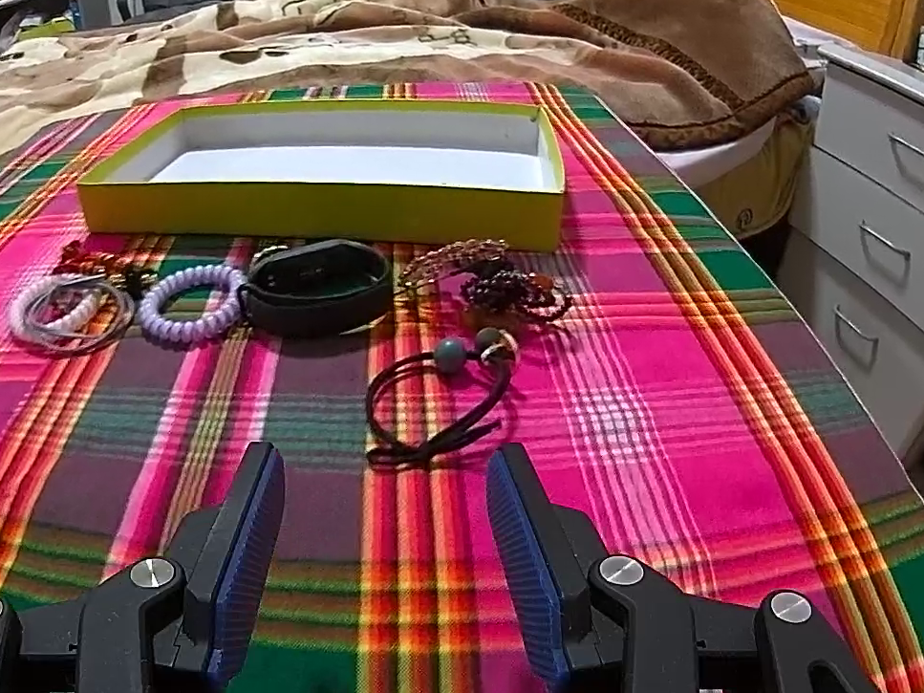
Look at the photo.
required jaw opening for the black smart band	7 centimeters
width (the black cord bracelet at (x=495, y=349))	5 centimeters
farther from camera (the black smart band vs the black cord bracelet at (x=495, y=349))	the black smart band
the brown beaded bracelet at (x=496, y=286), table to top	2 centimeters
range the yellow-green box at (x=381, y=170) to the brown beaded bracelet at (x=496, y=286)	17 centimeters
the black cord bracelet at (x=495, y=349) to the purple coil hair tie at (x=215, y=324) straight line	12 centimeters
